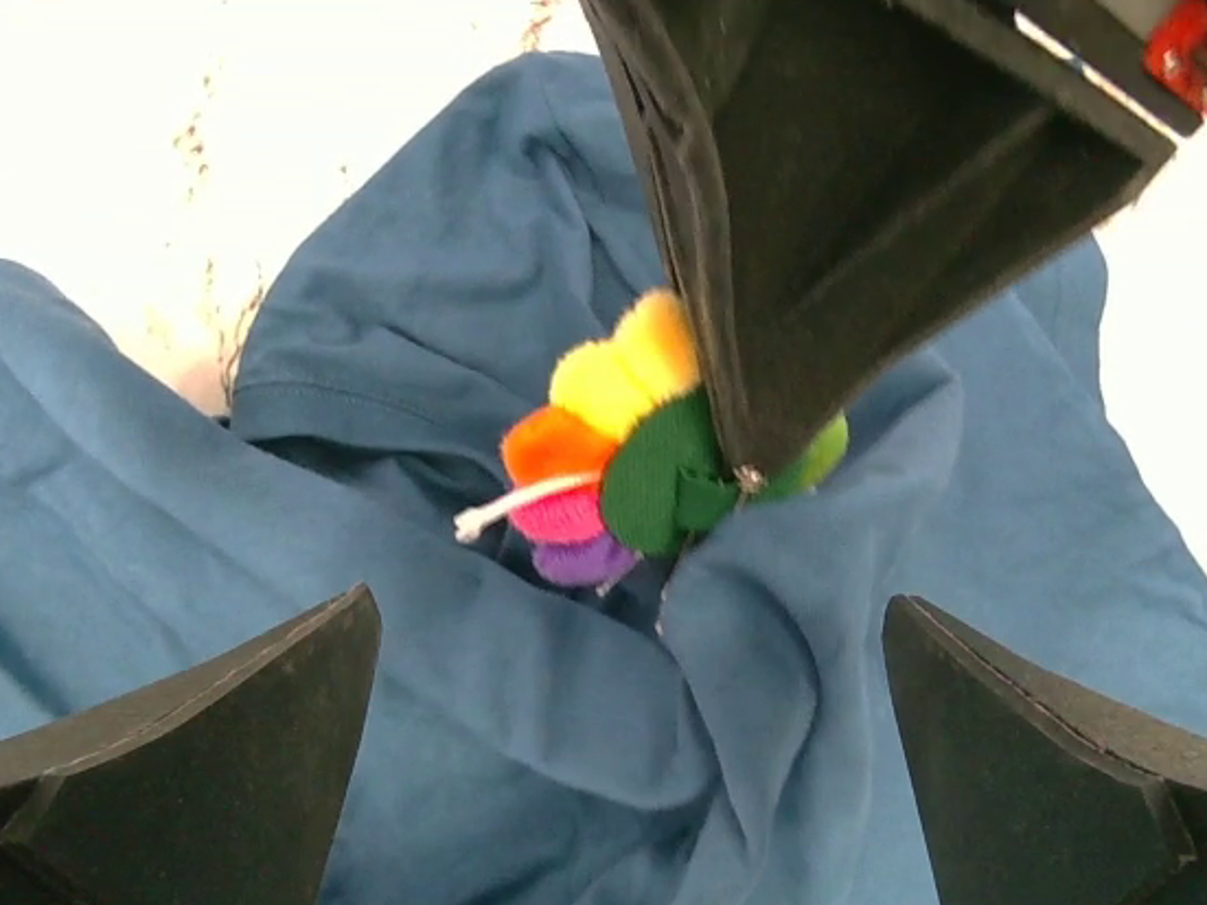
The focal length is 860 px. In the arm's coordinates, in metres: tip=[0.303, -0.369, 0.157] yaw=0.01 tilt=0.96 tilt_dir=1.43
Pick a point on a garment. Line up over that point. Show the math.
Garment: at (732, 851)
Spot straight below the gripper: (561, 592)
Error right in the image ~ 0.025 m
Error up in the image ~ -0.047 m
Image right, in the arm's axes = (cos(yaw), sin(yaw)) = (cos(0.01), sin(0.01)) = (1.000, 0.010)
Image up, in the arm's axes = (-sin(yaw), cos(yaw)) = (-0.010, 1.000)
Move = error right * image right + error up * image up = 0.025 * (1.000, 0.010) + (-0.047) * (-0.010, 1.000) = (0.025, -0.047) m
Goal = tip + move = (0.303, -0.369) + (0.025, -0.047) = (0.328, -0.416) m
Length of the move = sqrt(0.025**2 + (-0.047)**2) = 0.053 m
Lined up before the move (within 0.02 m)? 0.053 >= 0.02, so no
